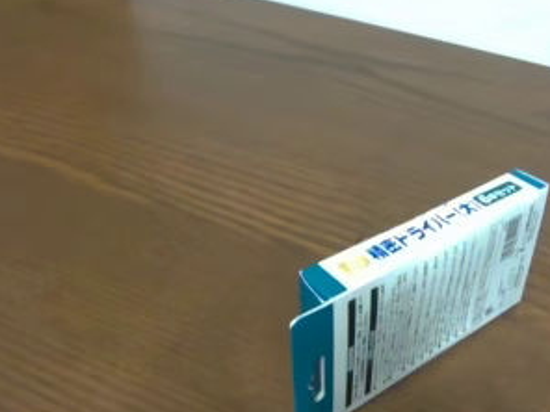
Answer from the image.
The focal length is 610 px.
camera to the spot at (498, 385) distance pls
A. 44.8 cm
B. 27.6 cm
B
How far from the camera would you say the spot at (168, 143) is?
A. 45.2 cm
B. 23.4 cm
A
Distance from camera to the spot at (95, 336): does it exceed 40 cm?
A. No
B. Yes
A
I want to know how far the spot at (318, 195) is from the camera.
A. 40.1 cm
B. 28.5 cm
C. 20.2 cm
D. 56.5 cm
A
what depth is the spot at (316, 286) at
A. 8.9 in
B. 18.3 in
A
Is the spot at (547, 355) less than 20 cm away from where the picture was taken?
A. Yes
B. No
B
